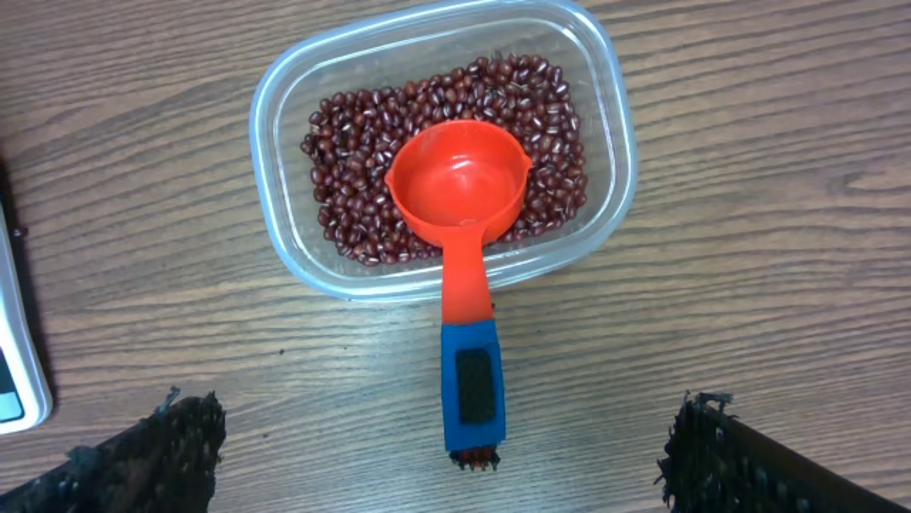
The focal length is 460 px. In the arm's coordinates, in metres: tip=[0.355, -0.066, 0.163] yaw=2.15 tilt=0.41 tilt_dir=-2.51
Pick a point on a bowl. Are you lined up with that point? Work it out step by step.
Bowl: at (406, 44)
Going straight down, the gripper lands at: (457, 343)
Error right in the image ≈ -0.023 m
Error up in the image ≈ 0.124 m
Image right, in the arm's axes = (cos(yaw), sin(yaw)) = (cos(2.15), sin(2.15)) = (-0.547, 0.837)
Image up, in the arm's axes = (-sin(yaw), cos(yaw)) = (-0.837, -0.547)
Move = error right × image right + error up × image up = -0.023 × (-0.547, 0.837) + 0.124 × (-0.837, -0.547) = (-0.091, -0.087) m
Target = tip + move = (0.355, -0.066) + (-0.091, -0.087) = (0.264, -0.153) m
Length of the move = √((-0.091)² + (-0.087)²) = 0.126 m
Lined up (within 0.02 m)? 0.126 ≥ 0.02, so no
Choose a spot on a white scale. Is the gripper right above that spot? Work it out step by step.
White scale: at (26, 401)
Going straight down, the gripper lands at: (457, 343)
Error right in the image ≈ -0.249 m
Error up in the image ≈ -0.054 m
Image right, in the arm's axes = (cos(yaw), sin(yaw)) = (cos(2.15), sin(2.15)) = (-0.547, 0.837)
Image up, in the arm's axes = (-sin(yaw), cos(yaw)) = (-0.837, -0.547)
Move = error right × image right + error up × image up = -0.249 × (-0.547, 0.837) + (-0.054) × (-0.837, -0.547) = (0.181, -0.179) m
Target = tip + move = (0.355, -0.066) + (0.181, -0.179) = (0.536, -0.245) m
Length of the move = √(0.181² + (-0.179)²) = 0.255 m
Lined up (within 0.02 m)? 0.255 ≥ 0.02, so no
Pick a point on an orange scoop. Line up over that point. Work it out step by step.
Orange scoop: at (457, 177)
Going straight down, the gripper lands at: (457, 343)
Error right in the image ≈ -0.001 m
Error up in the image ≈ 0.071 m
Image right, in the arm's axes = (cos(yaw), sin(yaw)) = (cos(2.15), sin(2.15)) = (-0.547, 0.837)
Image up, in the arm's axes = (-sin(yaw), cos(yaw)) = (-0.837, -0.547)
Move = error right × image right + error up × image up = -0.001 × (-0.547, 0.837) + 0.071 × (-0.837, -0.547) = (-0.059, -0.040) m
Target = tip + move = (0.355, -0.066) + (-0.059, -0.040) = (0.296, -0.106) m
Length of the move = √((-0.059)² + (-0.040)²) = 0.071 m
Lined up to begin with (within 0.02 m)? 0.071 ≥ 0.02, so no
